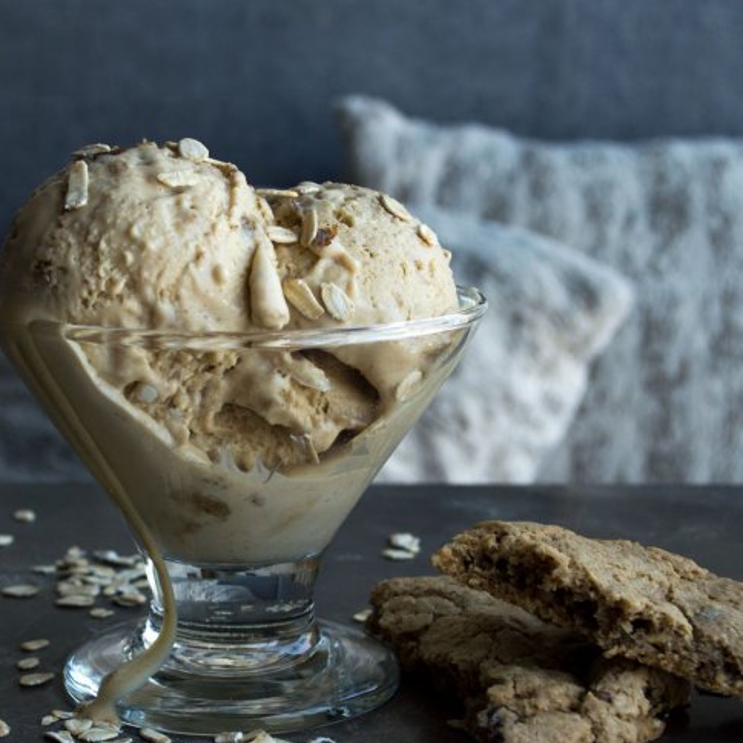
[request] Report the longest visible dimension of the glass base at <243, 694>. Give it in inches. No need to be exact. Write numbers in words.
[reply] three inches
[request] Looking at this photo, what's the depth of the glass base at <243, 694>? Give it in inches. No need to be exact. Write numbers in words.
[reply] nineteen inches
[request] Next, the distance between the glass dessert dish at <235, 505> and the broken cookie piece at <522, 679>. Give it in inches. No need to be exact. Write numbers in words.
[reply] three inches
